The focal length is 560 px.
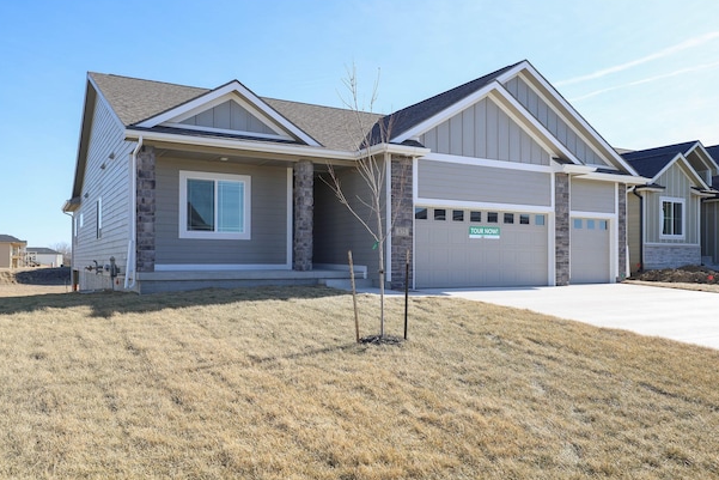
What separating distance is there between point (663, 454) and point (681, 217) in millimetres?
21983

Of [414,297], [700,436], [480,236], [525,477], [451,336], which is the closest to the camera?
[525,477]

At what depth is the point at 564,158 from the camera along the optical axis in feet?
53.8

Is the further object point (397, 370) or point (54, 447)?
point (397, 370)

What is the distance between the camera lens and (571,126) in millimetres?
18144

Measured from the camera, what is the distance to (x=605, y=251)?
1824 cm

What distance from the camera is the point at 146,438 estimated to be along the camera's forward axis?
14.3 ft

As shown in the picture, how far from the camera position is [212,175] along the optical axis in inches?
552

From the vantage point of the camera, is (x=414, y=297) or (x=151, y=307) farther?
(x=414, y=297)

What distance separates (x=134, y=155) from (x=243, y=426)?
9088 mm

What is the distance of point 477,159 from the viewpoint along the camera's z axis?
15132 mm

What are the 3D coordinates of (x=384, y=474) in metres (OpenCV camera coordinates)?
(0.17, 1.64, 3.94)

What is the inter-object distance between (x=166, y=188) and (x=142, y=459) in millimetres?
10293

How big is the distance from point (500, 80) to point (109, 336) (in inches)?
515

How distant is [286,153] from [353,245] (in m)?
3.22

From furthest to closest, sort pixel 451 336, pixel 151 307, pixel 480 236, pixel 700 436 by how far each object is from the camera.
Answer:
pixel 480 236 → pixel 151 307 → pixel 451 336 → pixel 700 436

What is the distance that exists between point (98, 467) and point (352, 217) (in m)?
11.7

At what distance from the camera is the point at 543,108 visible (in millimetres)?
17726

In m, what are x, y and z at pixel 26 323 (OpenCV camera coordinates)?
(-4.86, 1.22, 8.19)

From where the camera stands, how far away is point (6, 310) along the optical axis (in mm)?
9446

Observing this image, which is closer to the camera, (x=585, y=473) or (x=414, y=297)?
(x=585, y=473)

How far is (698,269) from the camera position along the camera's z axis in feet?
72.4

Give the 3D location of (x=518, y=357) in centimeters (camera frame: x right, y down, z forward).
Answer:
(193, 142, 686)
